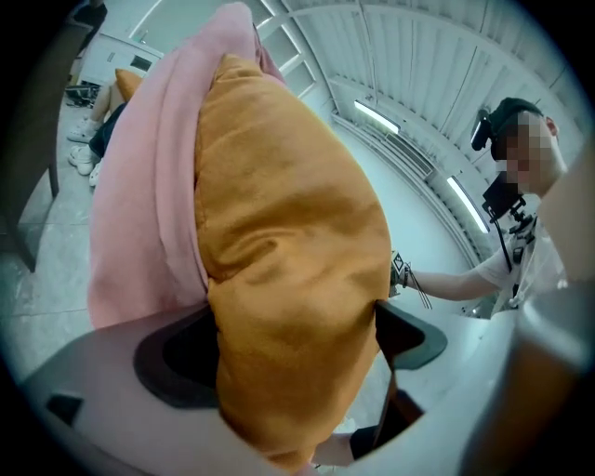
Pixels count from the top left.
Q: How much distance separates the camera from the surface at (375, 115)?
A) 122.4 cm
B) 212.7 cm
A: B
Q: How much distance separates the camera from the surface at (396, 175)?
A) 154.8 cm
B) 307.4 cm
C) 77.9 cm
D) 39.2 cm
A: B
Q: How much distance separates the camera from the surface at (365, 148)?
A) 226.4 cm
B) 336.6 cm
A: B
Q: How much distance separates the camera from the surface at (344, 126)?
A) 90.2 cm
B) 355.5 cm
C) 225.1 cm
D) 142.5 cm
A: B
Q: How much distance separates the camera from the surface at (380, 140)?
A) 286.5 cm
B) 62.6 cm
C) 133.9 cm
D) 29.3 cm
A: A
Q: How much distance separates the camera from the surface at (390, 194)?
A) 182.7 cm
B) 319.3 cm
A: B
